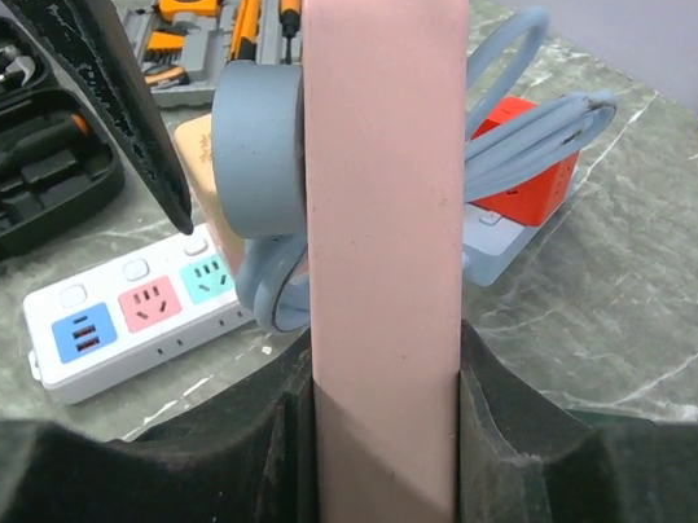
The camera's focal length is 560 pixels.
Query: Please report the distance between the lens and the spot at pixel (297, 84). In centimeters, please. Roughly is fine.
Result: 10 cm.
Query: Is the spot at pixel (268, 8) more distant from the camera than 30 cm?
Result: Yes.
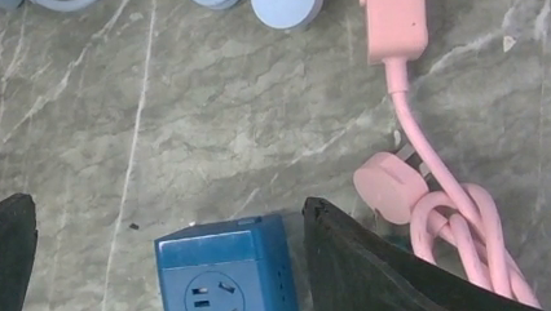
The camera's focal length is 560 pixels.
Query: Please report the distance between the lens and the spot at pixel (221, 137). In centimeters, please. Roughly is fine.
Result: 34 cm.
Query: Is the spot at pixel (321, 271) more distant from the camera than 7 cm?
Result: Yes.
